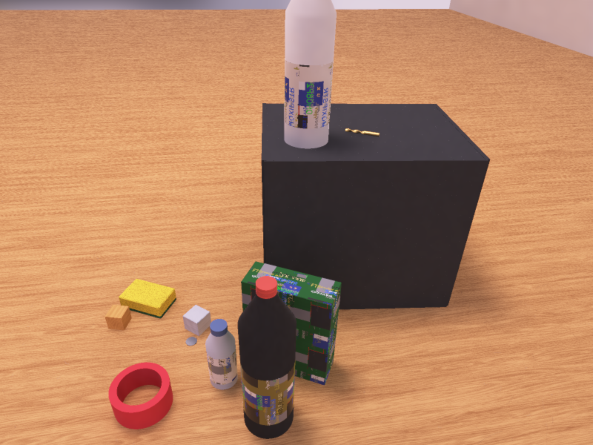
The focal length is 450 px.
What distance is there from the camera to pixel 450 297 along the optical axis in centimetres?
102.2

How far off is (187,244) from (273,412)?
2.005 feet

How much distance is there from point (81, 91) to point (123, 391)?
194.1 centimetres

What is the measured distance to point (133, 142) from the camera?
177.3cm

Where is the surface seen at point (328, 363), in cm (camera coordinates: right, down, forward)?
(6.1, 26.6, 83.9)

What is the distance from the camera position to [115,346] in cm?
91.5

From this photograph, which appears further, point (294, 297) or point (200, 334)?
point (200, 334)

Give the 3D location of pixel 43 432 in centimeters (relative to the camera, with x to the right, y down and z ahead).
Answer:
(-43.1, 35.8, 75.7)

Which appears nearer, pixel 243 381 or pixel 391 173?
pixel 243 381

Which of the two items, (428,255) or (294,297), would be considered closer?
(294,297)

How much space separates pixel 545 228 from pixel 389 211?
713mm

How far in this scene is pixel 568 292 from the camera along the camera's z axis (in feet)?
3.562

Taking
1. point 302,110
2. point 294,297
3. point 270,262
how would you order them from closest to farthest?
point 294,297 → point 302,110 → point 270,262

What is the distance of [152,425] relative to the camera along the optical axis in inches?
30.43

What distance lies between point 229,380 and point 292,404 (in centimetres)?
14.1

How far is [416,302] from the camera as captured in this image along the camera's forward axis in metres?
1.021

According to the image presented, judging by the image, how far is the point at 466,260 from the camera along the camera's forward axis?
1182 mm

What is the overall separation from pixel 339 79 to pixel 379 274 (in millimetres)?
1862

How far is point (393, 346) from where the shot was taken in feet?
3.057

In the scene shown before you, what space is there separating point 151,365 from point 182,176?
0.841 m

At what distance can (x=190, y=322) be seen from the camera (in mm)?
935

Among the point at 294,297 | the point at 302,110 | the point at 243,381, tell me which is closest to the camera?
the point at 243,381

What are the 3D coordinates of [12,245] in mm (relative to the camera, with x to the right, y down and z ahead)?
(-760, 62, 1190)
